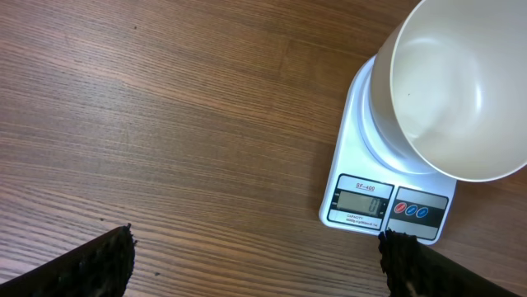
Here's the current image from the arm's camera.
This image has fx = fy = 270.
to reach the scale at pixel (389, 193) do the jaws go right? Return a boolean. True
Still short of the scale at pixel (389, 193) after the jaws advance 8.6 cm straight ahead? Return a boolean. True
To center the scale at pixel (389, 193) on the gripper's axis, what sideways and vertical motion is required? Right: 14.0 cm, then down: 10.4 cm
